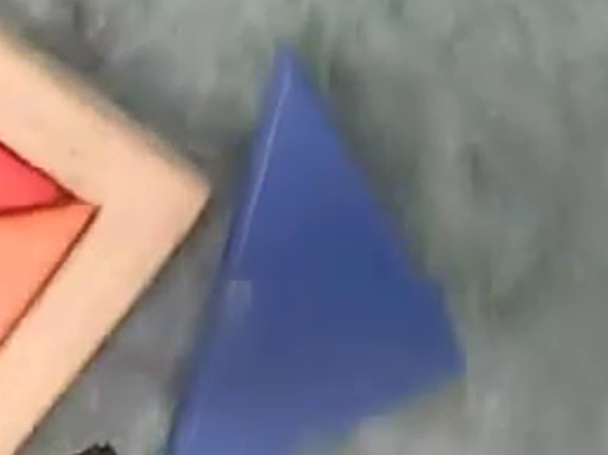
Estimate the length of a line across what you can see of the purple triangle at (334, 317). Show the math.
Real span: about 3.5 cm
Edges: (214, 282), (460, 355)
Span in the image = sqrt((460 - 214)^2 + (355 - 282)^2) = 257 px
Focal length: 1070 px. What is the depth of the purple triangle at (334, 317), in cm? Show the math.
Depth = focal length * real span / span in the image = 1070 * 3.5 / 257 = 14.6 cm
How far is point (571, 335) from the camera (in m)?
0.15
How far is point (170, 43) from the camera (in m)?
0.13
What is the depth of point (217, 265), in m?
0.14
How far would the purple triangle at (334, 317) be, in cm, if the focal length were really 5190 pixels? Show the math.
Depth = focal length * real span / span in the image = 5190 * 3.5 / 257 = 70.7 cm
